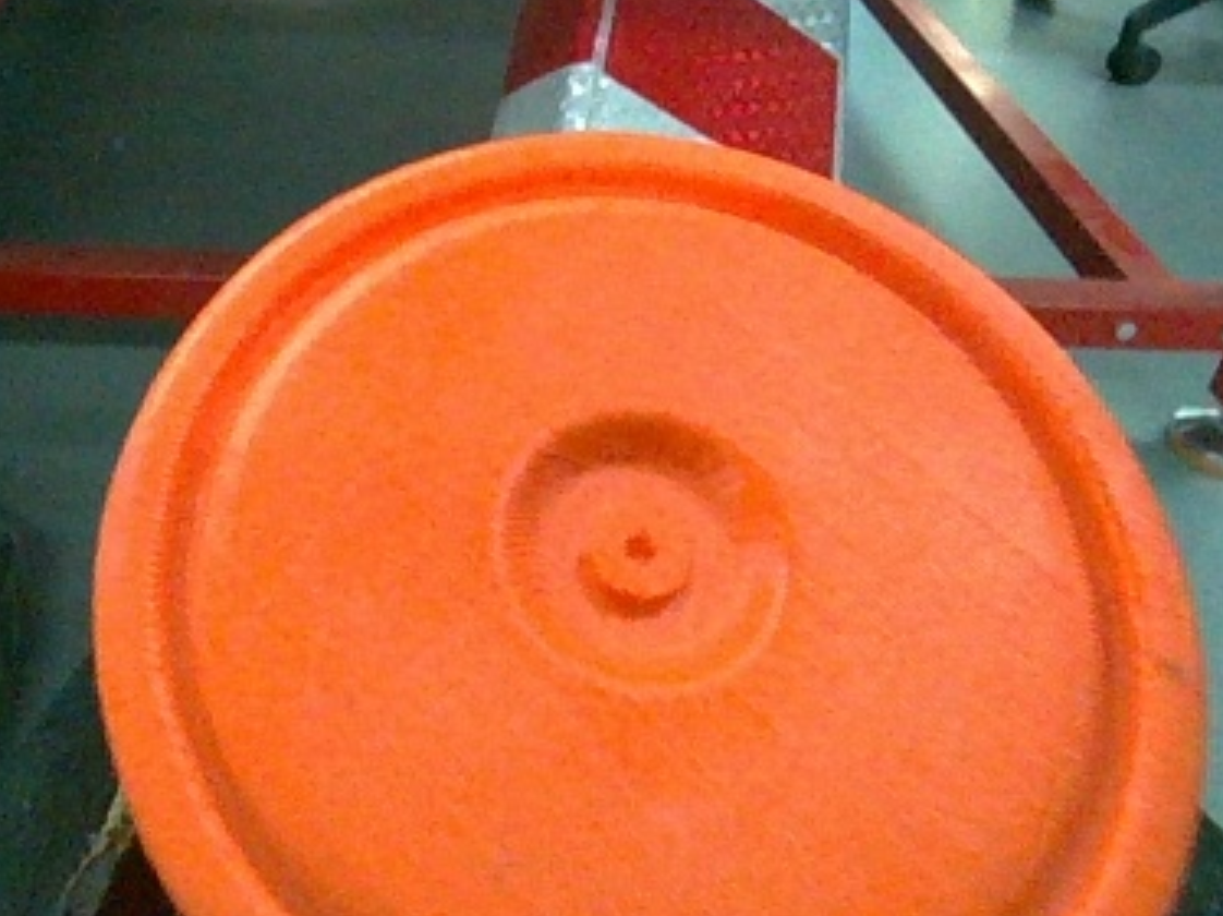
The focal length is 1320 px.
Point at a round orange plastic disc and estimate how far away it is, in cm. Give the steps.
Position in the image: (645, 629)
Edge pixels: (96, 593), (1185, 593)
Size in the image = 1185 - 96 = 1089 px
True size ≈ 5.1 cm
Depth = focal length * true size / size in the image = 1320 * 5.1 / 1089 = 6.2 cm
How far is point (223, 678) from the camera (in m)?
0.06
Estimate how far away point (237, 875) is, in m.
0.06
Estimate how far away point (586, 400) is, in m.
0.06
